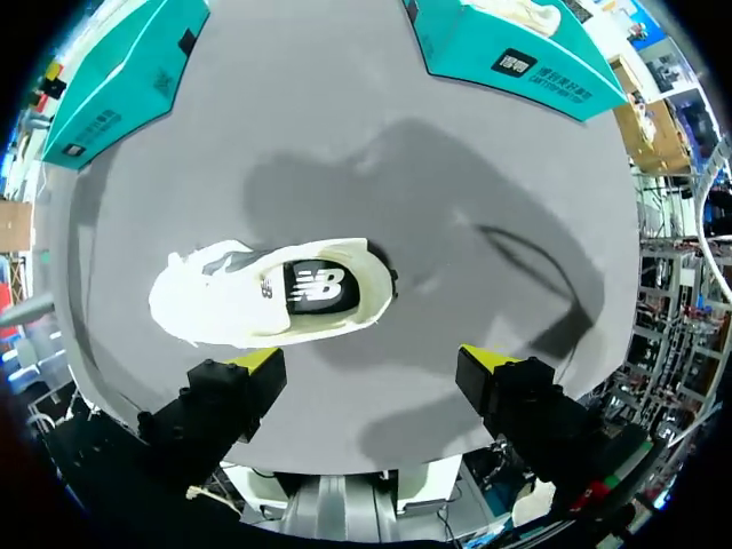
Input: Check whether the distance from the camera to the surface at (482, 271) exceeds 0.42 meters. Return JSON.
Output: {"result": false}
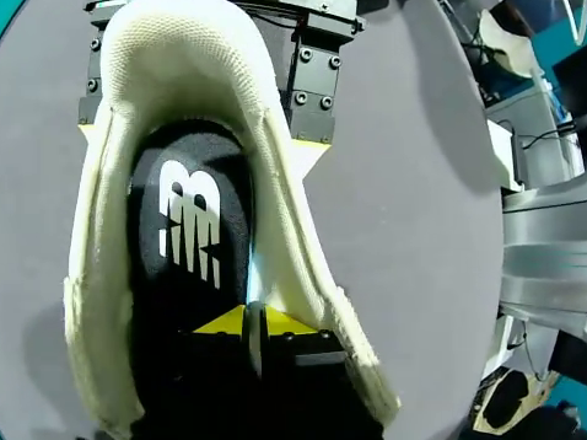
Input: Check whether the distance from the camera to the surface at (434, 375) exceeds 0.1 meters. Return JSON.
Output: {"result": true}
